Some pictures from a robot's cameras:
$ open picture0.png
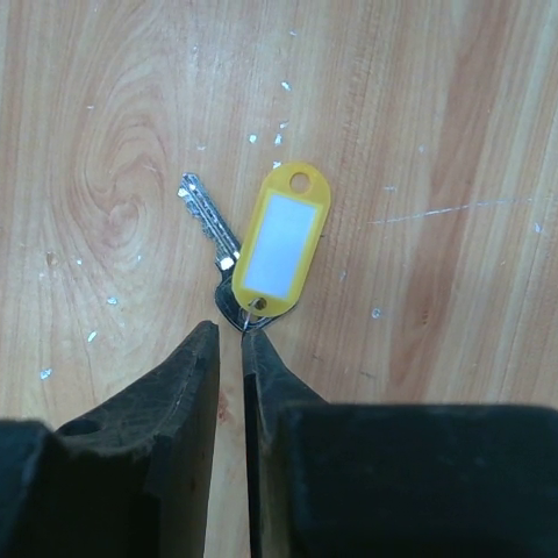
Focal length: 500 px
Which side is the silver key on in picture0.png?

Left.

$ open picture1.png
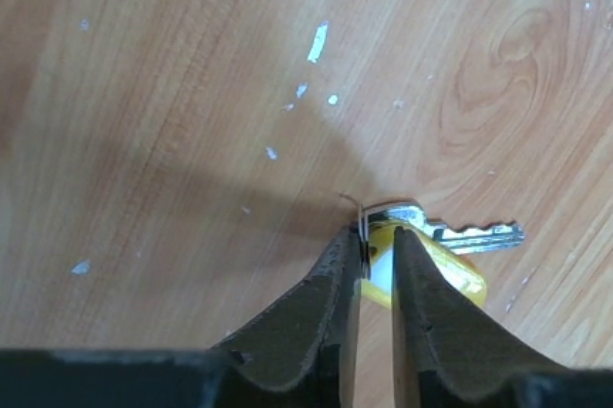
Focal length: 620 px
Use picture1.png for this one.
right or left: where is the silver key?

Right.

